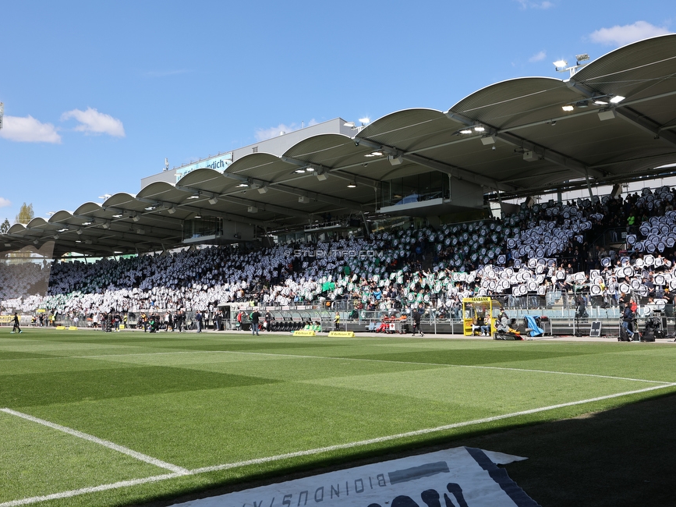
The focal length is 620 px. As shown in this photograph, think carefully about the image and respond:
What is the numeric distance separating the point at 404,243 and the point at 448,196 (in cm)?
569

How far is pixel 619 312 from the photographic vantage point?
89.3 feet

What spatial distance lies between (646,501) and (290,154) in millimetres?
33082

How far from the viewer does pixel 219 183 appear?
43.4 m

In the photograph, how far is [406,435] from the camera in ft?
22.5

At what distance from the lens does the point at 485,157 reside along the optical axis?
36.2 metres

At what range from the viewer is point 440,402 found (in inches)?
362

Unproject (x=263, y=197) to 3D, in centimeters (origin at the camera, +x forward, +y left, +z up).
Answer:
(4869, 584, 440)

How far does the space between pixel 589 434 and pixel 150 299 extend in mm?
57783

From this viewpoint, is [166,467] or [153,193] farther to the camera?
[153,193]

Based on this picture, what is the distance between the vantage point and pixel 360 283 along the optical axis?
42978mm

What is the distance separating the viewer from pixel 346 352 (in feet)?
66.4

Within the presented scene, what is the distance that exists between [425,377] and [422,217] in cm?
3442

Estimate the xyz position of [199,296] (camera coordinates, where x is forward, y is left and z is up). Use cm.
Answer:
(5431, 1222, -381)

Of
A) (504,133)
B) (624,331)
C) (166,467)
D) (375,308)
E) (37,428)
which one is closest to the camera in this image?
(166,467)

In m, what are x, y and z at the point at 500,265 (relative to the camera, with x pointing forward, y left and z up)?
(36.87, -9.67, -0.72)

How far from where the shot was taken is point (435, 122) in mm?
29824

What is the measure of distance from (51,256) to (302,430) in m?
72.9

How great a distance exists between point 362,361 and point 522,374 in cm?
488

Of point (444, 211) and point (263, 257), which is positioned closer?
point (444, 211)

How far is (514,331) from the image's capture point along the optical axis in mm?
27029

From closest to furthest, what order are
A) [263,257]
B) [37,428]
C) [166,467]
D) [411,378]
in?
[166,467] → [37,428] → [411,378] → [263,257]
